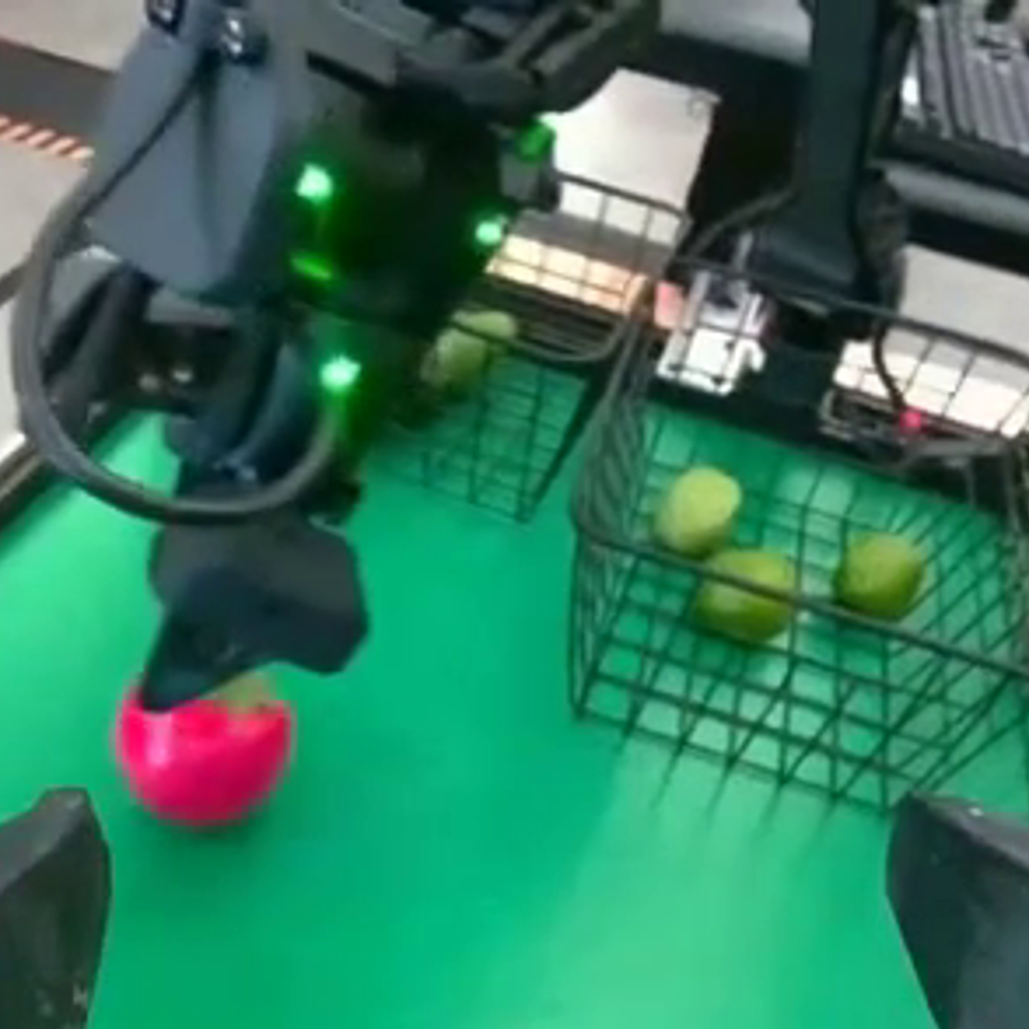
Of the yellow-green fruit seen at column 740, row 607 and the red fruit seen at column 204, row 754, the one with the larger depth is the yellow-green fruit.
The yellow-green fruit seen at column 740, row 607 has a width of 0.045 m.
